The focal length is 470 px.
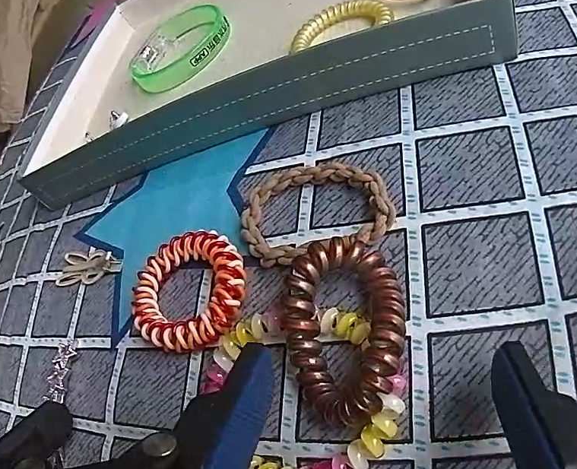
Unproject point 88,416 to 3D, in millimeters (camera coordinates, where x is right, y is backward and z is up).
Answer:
(-93, -185, -79)

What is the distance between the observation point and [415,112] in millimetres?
187

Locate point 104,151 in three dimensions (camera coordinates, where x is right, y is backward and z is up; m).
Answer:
(-0.101, -0.237, 0.044)

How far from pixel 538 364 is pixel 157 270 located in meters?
0.153

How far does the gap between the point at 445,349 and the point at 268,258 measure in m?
0.073

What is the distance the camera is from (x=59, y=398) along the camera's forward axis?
7.73 inches

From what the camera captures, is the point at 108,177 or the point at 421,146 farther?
the point at 108,177

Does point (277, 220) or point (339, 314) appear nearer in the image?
point (339, 314)

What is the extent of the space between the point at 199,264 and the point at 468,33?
0.149 m

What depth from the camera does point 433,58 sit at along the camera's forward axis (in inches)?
7.19

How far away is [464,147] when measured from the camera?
0.167 m

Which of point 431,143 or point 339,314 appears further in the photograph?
point 431,143

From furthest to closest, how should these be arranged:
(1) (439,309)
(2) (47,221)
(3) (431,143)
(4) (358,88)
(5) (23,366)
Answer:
(2) (47,221)
(5) (23,366)
(4) (358,88)
(3) (431,143)
(1) (439,309)

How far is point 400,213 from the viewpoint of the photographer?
0.165 m

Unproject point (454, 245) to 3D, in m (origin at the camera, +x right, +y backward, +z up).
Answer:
(0.055, -0.148, -0.004)

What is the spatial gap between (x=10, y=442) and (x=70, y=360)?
0.204ft

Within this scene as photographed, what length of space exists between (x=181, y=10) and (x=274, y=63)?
231mm

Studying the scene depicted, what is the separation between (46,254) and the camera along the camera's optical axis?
26.3 centimetres

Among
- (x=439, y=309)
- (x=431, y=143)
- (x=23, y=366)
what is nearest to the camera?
(x=439, y=309)

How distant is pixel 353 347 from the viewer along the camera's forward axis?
14.8 centimetres

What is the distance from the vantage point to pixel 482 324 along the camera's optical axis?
0.433 feet

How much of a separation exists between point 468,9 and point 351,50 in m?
0.051

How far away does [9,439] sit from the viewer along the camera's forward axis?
149 millimetres
